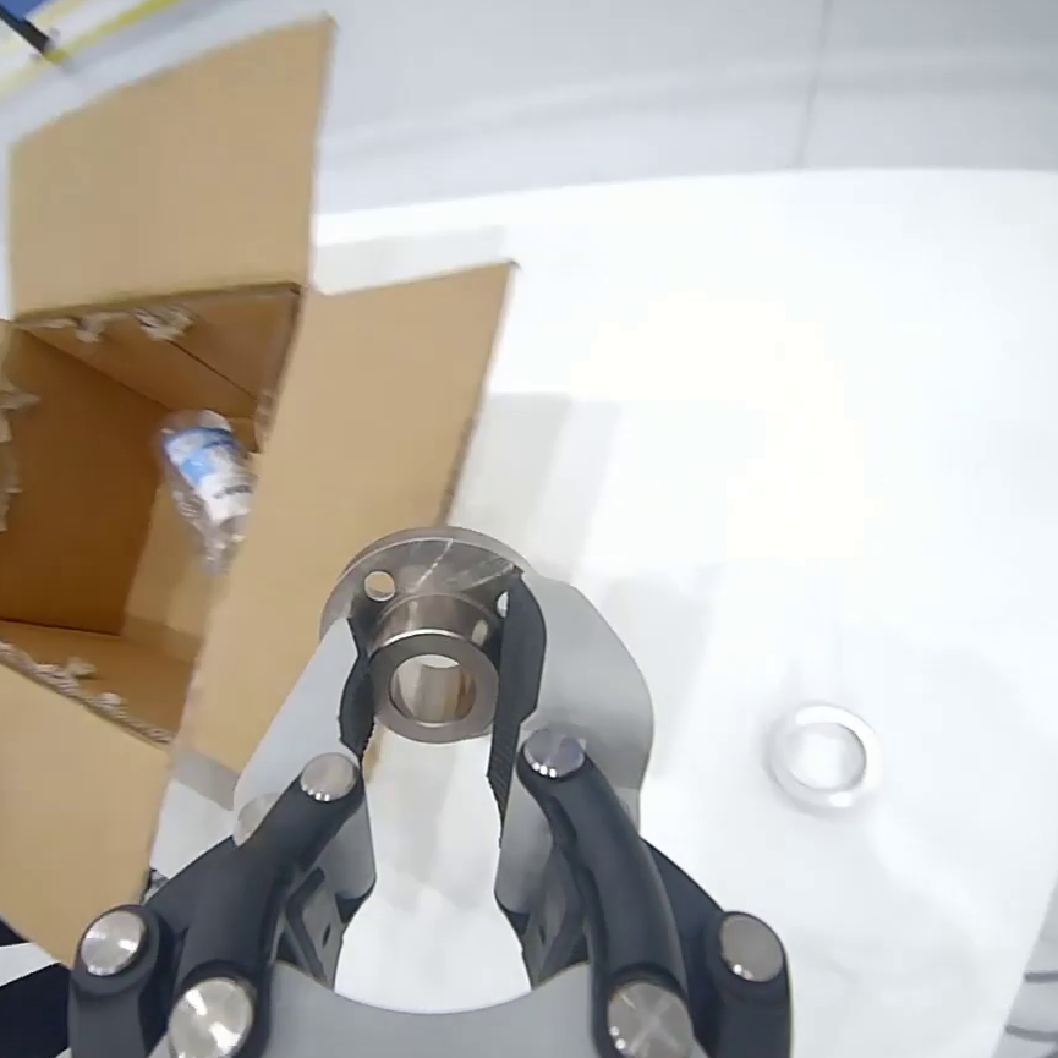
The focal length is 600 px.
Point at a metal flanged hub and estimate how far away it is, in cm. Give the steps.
Pixel: (420, 597)
Opposite edges: (393, 731), (438, 528)
Span in pixels = √((438 − 393)² + (731 − 528)²) = 208 px
True span ≈ 4.6 cm
Depth = focal length × true span ÷ span in pixels = 600 × 4.6 ÷ 208 = 13.3 cm
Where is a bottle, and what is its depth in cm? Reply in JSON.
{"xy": [208, 472], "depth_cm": 45.7}
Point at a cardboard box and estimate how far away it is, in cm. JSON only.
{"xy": [164, 198], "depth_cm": 32.4}
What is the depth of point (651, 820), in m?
0.33
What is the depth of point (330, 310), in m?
0.28
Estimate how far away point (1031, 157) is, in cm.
79.8
